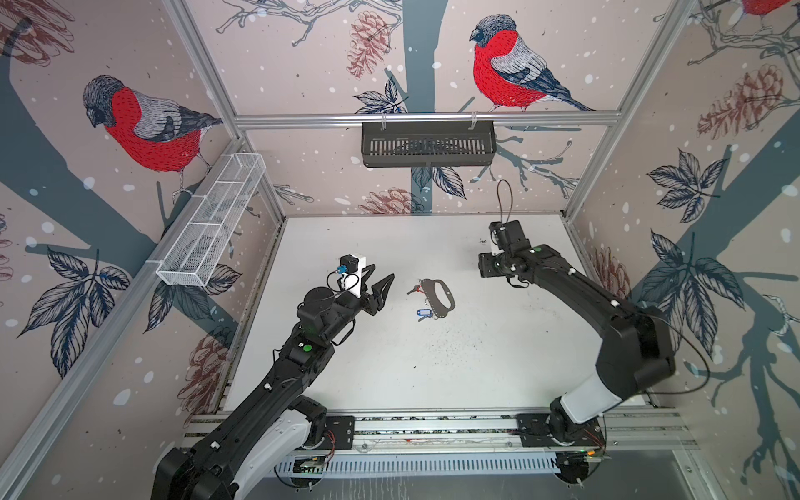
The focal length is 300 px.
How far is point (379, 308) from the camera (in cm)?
68.5
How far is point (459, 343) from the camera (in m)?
0.901
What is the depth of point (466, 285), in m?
1.049
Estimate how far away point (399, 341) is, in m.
0.906
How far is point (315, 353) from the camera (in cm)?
56.9
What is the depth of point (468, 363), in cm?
85.9
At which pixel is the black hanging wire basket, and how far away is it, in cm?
(407, 144), 110.7 cm
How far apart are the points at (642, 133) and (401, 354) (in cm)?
102.9
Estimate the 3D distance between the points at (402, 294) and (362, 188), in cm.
46.5
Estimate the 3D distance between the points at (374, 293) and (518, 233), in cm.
35.8
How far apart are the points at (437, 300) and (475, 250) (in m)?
0.262
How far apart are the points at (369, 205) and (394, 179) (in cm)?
16.6
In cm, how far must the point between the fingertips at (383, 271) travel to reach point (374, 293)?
8.4
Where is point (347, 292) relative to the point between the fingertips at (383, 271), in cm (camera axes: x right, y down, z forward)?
-7.2, 3.9, -7.4
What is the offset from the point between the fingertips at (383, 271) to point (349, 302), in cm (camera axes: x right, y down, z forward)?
-6.5, 5.8, -8.8
